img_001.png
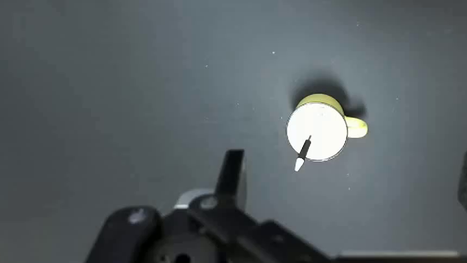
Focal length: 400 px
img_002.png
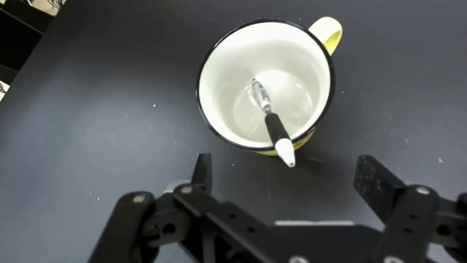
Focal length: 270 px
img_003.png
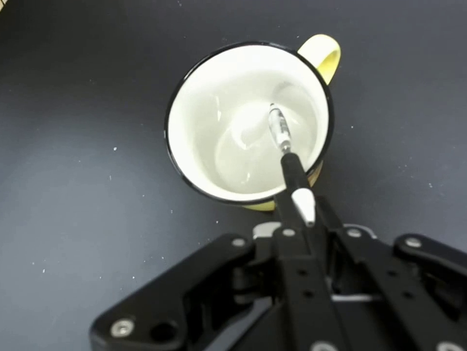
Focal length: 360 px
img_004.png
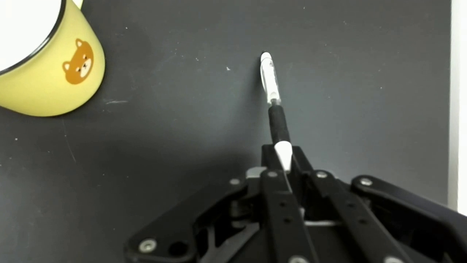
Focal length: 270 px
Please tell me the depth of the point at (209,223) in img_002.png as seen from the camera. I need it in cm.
Maybe 9 centimeters.
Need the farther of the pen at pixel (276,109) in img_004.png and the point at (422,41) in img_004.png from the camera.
Farther: the point at (422,41) in img_004.png
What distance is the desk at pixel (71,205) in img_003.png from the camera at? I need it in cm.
Somewhere near 32 centimeters.
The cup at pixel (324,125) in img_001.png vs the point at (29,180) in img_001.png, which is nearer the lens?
The closer one is the cup at pixel (324,125) in img_001.png.
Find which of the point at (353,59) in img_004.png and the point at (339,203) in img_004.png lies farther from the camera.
The point at (353,59) in img_004.png is further.
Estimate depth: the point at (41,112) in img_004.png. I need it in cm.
I'd estimate 20 centimeters.
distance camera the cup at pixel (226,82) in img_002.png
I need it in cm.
I'd estimate 21 centimeters.
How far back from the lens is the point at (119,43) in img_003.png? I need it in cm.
The camera is 34 centimeters from the point at (119,43) in img_003.png.
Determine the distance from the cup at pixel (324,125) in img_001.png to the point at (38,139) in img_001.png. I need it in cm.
They're about 57 centimeters apart.
